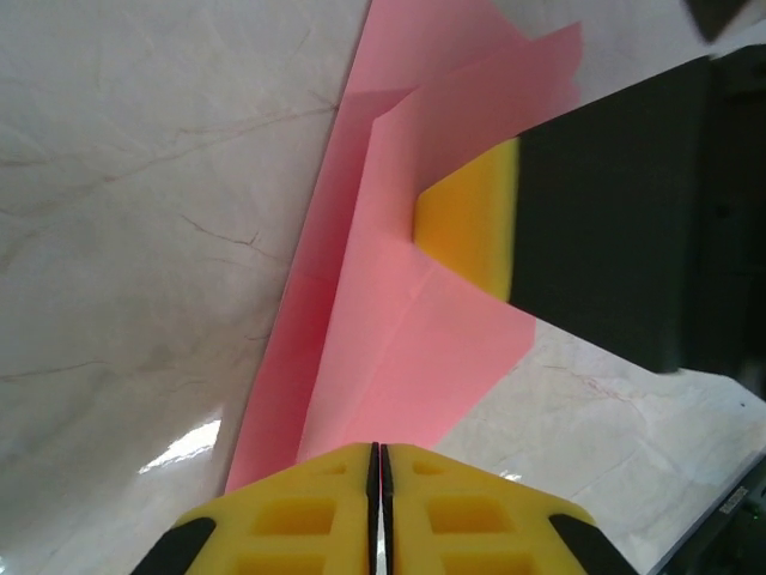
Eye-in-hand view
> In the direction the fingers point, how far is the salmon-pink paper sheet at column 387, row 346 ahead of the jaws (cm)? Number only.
4.7
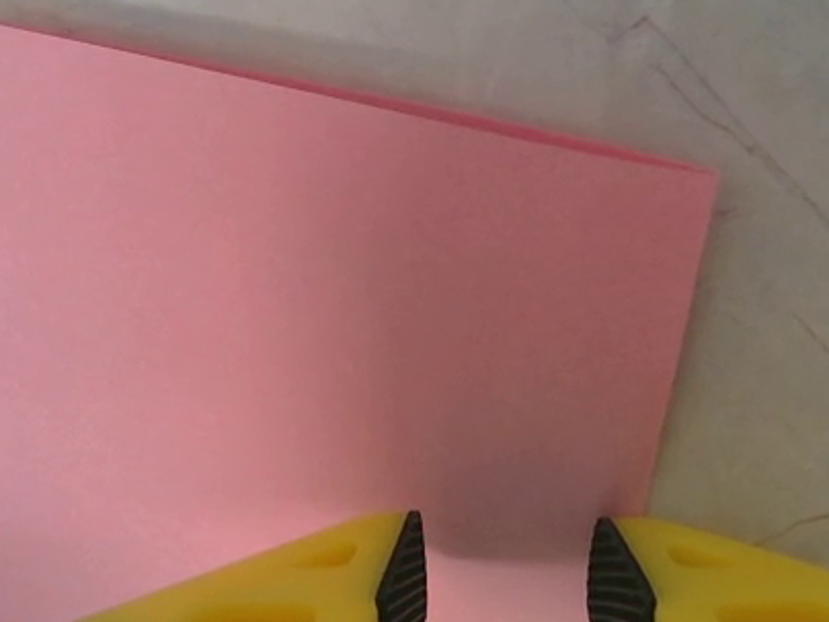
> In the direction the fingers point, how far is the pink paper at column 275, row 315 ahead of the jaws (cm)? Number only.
1.5
